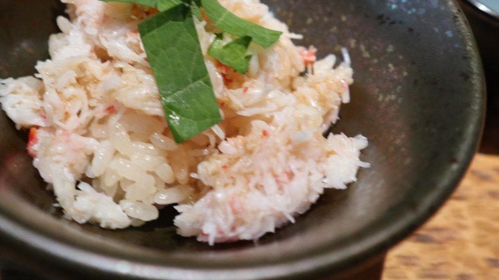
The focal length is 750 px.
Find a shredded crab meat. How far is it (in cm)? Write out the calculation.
Position in the image: (134, 135)
Opposite edges: (1, 79), (367, 164)
Span in pixels = sqrt((367 - 1)**2 + (164 - 79)**2) = 376 px
Physical span ~ 7.3 cm
Distance from the camera = focal length * physical span / span in pixels = 750 * 7.3 / 376 = 14.6 cm
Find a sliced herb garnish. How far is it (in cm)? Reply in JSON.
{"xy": [185, 47], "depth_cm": 14.6}
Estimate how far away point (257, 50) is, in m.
0.15
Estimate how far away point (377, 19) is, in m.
0.16
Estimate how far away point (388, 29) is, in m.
0.16
